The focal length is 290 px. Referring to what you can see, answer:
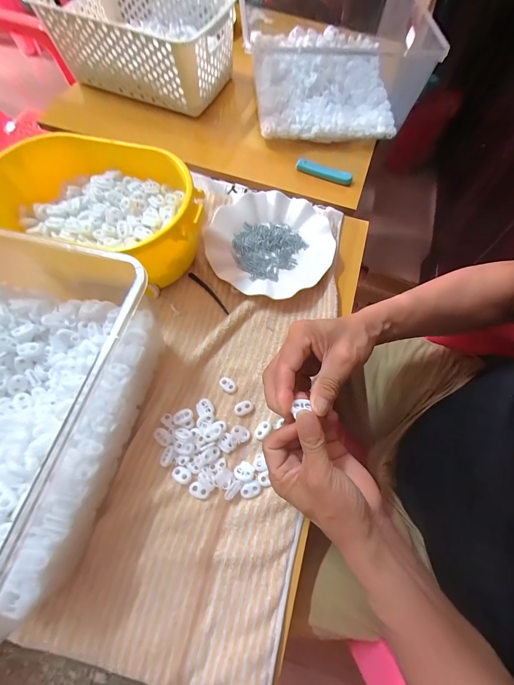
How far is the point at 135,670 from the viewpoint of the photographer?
10.09 inches

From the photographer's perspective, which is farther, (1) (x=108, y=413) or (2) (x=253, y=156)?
(2) (x=253, y=156)

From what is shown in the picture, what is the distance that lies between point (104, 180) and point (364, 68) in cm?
55.8

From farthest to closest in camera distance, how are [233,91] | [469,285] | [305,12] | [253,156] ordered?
[305,12]
[233,91]
[253,156]
[469,285]

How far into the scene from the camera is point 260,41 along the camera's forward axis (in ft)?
1.916

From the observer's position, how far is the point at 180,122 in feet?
1.852

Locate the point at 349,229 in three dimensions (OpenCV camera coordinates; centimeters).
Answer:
(16.4, -19.2, 47.8)

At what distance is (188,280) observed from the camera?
42.3 cm

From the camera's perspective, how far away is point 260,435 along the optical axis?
0.328 meters

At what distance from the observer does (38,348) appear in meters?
0.339

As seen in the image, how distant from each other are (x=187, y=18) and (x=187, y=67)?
19.0 centimetres

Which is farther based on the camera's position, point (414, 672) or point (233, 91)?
point (233, 91)

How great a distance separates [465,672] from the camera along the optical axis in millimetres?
193

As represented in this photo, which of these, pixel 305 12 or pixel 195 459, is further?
pixel 305 12

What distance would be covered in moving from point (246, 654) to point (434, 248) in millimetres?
1411

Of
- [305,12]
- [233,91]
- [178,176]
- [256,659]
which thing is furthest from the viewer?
[305,12]

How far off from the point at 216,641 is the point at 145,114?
2.581 ft

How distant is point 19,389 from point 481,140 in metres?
1.396

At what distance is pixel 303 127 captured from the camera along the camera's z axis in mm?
516

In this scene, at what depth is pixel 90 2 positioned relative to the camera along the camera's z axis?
61.2 centimetres

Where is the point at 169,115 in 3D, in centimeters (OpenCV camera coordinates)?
(-15.4, -42.3, 56.9)

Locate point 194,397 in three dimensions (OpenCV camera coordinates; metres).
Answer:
(-0.071, 0.069, 0.356)

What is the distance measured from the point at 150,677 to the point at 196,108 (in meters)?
0.791
